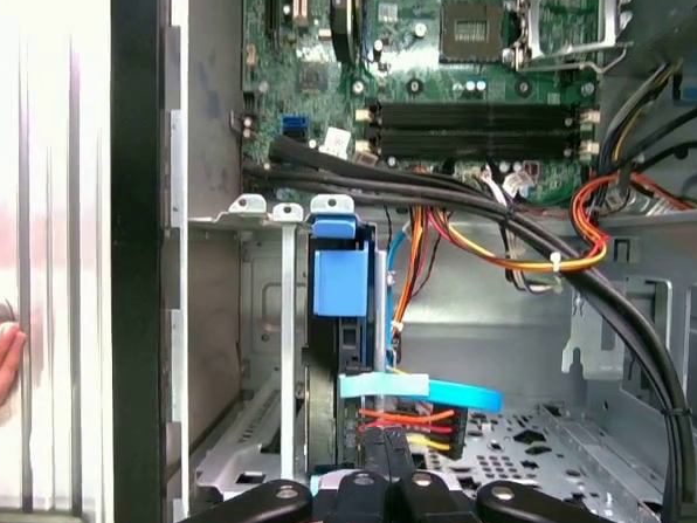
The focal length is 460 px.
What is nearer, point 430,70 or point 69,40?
point 430,70

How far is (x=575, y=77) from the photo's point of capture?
31.1cm

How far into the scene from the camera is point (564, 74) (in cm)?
31.1

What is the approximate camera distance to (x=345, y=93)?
0.321 meters

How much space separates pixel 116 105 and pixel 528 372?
0.308 metres

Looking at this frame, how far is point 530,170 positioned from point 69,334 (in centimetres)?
36.2

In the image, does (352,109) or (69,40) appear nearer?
(352,109)

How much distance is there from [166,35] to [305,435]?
0.167 m

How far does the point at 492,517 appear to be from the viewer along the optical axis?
0.101m

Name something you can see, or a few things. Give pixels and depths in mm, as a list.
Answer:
- green motherboard (473, 83): 315 mm

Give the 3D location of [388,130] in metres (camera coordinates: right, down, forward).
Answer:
(0.028, -0.089, 0.314)

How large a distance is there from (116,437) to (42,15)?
13.35 inches

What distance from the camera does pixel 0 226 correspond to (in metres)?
0.358

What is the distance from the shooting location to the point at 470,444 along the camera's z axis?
28.1cm

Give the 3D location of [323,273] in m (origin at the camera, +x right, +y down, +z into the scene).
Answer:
(-0.010, 0.005, 0.185)

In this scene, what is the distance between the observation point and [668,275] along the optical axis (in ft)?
0.770

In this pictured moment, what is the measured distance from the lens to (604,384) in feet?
0.984
